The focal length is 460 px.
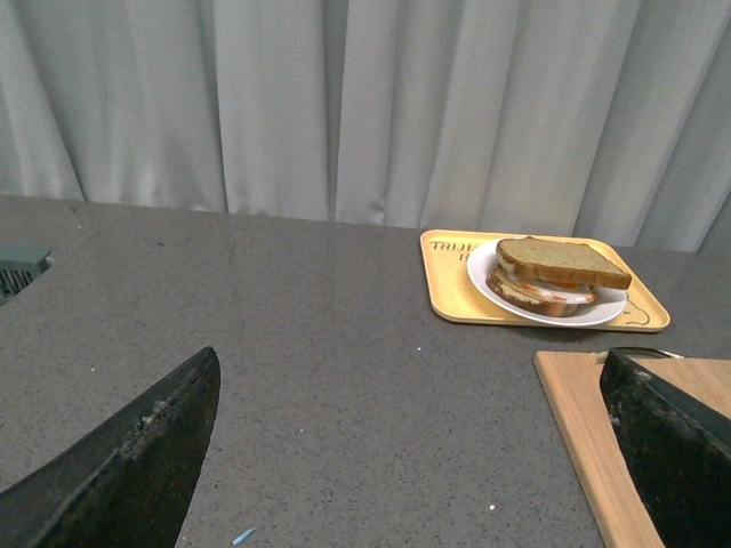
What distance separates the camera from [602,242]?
776mm

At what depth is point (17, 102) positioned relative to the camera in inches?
27.02

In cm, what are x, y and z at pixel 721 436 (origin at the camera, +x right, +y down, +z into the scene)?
(5.6, 2.5, 7.1)

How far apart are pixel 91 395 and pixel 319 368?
0.22m

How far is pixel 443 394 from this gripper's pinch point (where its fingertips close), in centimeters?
37.5

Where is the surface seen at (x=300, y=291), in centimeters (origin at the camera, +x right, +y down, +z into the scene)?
(-8.4, 1.4, 60.0)

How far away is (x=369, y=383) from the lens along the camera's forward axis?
0.47 m

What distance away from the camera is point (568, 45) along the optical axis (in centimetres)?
60.6

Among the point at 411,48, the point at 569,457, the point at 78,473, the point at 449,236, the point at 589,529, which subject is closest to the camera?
the point at 78,473

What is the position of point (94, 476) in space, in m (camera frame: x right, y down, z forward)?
(-0.037, 0.027, 0.063)

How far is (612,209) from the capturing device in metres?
0.74

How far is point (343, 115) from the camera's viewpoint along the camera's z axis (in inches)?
26.38

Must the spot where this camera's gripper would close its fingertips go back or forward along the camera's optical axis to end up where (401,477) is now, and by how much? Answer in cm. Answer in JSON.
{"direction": "forward", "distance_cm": 27.3}

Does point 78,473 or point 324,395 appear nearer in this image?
point 78,473

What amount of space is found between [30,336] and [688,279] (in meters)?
0.89

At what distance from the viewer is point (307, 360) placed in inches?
19.32

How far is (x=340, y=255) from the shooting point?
68.7cm

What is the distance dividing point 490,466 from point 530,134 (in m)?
0.49

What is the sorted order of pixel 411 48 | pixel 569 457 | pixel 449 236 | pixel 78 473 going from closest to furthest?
pixel 78 473 < pixel 569 457 < pixel 411 48 < pixel 449 236

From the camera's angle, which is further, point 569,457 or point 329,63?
point 329,63

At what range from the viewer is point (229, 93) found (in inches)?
26.28

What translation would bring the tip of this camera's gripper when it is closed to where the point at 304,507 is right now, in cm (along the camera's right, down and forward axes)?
(-5.6, 15.4, 24.9)

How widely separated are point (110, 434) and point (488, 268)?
589 millimetres

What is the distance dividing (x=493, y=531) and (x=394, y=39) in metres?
0.59

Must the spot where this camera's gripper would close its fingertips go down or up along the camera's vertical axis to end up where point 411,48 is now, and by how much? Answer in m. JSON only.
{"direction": "up", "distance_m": 0.341}

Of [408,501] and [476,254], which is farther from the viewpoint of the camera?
[476,254]

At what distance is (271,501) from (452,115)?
21.60 inches
